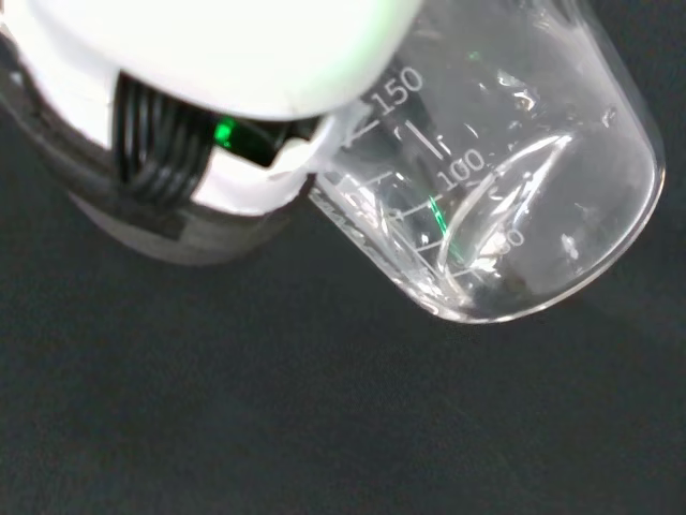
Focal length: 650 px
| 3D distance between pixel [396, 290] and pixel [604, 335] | 3.5 inches. |
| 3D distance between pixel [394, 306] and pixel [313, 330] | 1.3 inches. |
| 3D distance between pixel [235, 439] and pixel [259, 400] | 0.6 inches. |
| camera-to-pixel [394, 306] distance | 10.2 inches. |
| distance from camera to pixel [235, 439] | 9.4 inches. |
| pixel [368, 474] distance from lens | 9.6 inches. |
